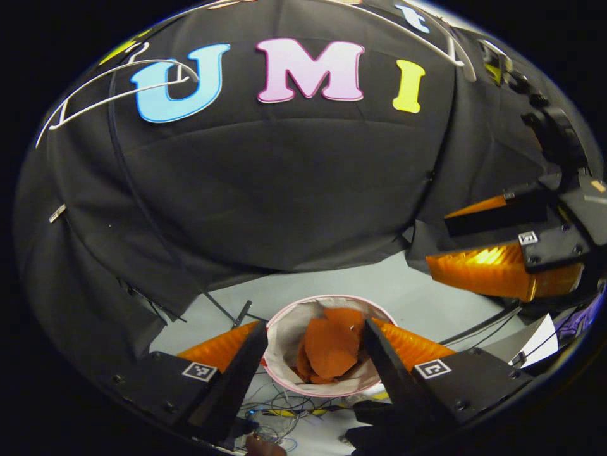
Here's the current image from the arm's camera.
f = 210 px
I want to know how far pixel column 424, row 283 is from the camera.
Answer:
113.0 centimetres
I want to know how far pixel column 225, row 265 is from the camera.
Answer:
102.5 centimetres
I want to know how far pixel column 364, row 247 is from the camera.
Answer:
113.3 centimetres
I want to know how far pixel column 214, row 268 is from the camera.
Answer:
101.1 centimetres
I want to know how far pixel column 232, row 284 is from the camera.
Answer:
117.5 centimetres
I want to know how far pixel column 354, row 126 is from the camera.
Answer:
62.7 centimetres
